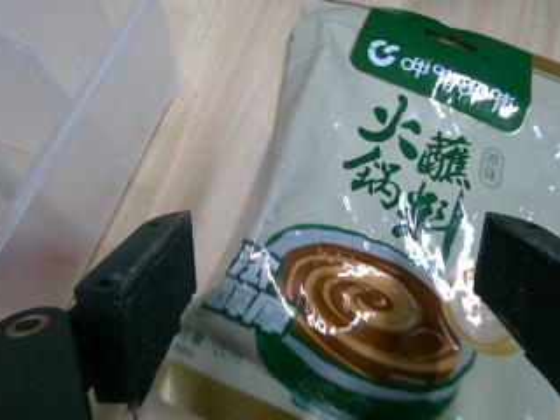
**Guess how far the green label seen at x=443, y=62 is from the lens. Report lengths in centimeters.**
15.1

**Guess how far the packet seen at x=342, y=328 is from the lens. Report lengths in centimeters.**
10.7

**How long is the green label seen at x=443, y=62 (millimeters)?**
75

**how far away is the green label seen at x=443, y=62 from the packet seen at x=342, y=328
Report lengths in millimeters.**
112

